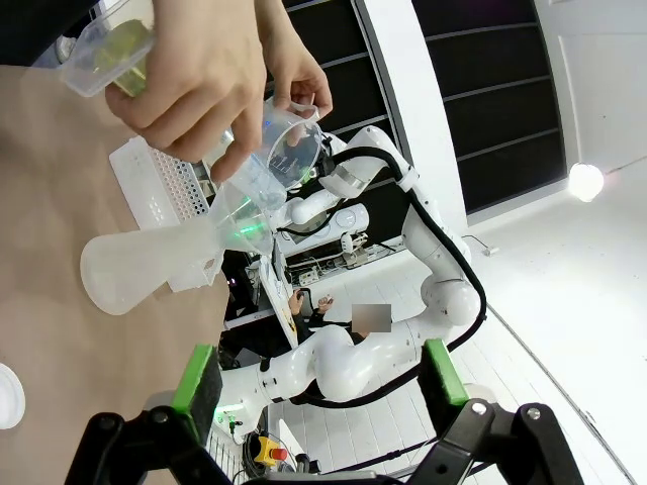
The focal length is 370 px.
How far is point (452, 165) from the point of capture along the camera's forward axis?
443.6cm

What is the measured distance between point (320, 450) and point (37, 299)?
9.931ft

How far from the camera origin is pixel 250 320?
215.9cm

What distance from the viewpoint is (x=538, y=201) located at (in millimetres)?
5009

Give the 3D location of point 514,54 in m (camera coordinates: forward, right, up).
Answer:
(4.099, 2.693, 2.726)

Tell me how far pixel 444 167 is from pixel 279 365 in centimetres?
416.3

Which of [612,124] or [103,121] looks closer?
[103,121]

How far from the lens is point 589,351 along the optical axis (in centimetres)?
253.9

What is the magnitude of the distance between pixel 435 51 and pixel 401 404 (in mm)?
4067

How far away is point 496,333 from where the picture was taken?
324.1 cm

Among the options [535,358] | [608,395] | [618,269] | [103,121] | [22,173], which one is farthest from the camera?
[618,269]

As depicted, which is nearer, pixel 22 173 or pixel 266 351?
pixel 22 173

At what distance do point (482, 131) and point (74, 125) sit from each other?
511.0 cm

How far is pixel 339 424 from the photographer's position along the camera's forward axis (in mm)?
2993

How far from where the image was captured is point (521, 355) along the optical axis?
289.8 cm

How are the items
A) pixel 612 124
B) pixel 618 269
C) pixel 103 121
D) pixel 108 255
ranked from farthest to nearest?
pixel 612 124 → pixel 618 269 → pixel 103 121 → pixel 108 255

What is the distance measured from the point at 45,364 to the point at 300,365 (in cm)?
66.8

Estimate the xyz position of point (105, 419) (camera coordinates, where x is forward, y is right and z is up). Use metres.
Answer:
(0.087, -0.063, -0.050)

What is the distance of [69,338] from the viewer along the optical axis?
1.024 feet

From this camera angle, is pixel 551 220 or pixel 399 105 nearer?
pixel 399 105

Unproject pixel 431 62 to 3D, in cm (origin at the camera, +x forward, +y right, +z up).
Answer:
(388.7, 133.1, 226.1)

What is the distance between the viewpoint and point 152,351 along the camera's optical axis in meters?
0.476

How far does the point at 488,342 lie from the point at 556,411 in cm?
104.6
